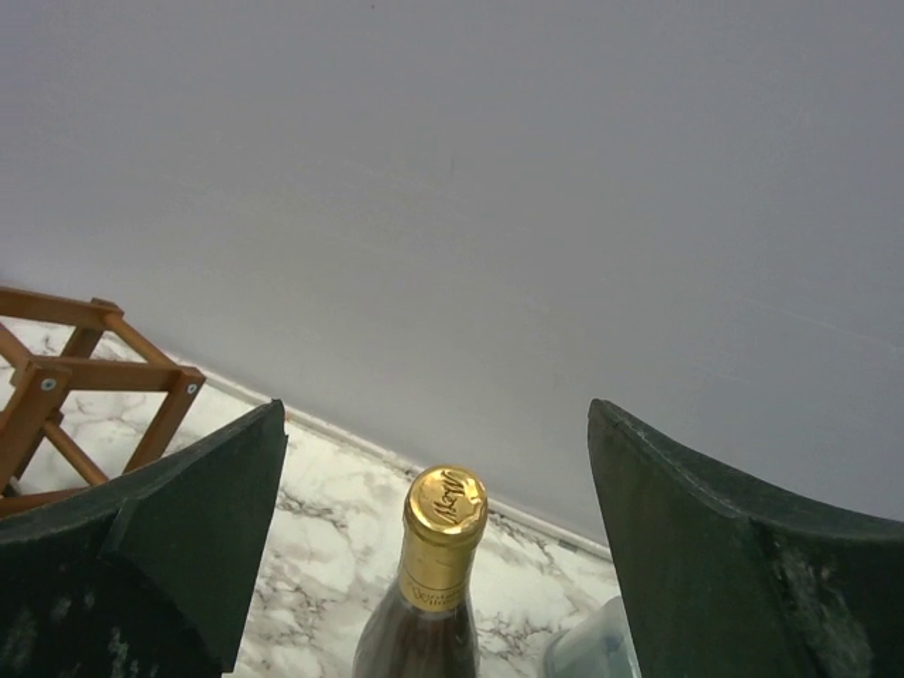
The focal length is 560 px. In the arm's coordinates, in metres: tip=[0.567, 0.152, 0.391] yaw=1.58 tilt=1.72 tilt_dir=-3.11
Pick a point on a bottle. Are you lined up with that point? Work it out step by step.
Bottle: at (418, 634)
Where the gripper would land, going straight down: (417, 532)
Gap right in the image ≈ 0.007 m
Gap up in the image ≈ -0.006 m
Image right, in the arm's axes = (cos(yaw), sin(yaw)) = (cos(1.58), sin(1.58)) = (-0.009, 1.000)
Image up, in the arm's axes = (-sin(yaw), cos(yaw)) = (-1.000, -0.009)
Move = gap right · image right + gap up · image up = 0.007 · (-0.009, 1.000) + (-0.006) · (-1.000, -0.009) = (0.006, 0.007) m
New position = tip + move = (0.567, 0.152) + (0.006, 0.007) = (0.573, 0.159) m
Distance to move = √(0.006² + 0.007²) = 0.009 m
Lined up (within 0.02 m)? 0.009 < 0.02, so yes
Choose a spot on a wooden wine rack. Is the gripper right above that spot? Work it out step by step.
Wooden wine rack: at (45, 380)
Where the gripper would land, going straight down: (417, 532)
Gap right in the image ≈ -0.218 m
Gap up in the image ≈ 0.126 m
Image right, in the arm's axes = (cos(yaw), sin(yaw)) = (cos(1.58), sin(1.58)) = (-0.009, 1.000)
Image up, in the arm's axes = (-sin(yaw), cos(yaw)) = (-1.000, -0.009)
Move = gap right · image right + gap up · image up = -0.218 · (-0.009, 1.000) + 0.126 · (-1.000, -0.009) = (-0.124, -0.219) m
New position = tip + move = (0.567, 0.152) + (-0.124, -0.219) = (0.443, -0.067) m
Distance to move = √((-0.124)² + (-0.219)²) = 0.252 m
Lined up (within 0.02 m)? 0.252 ≥ 0.02, so no
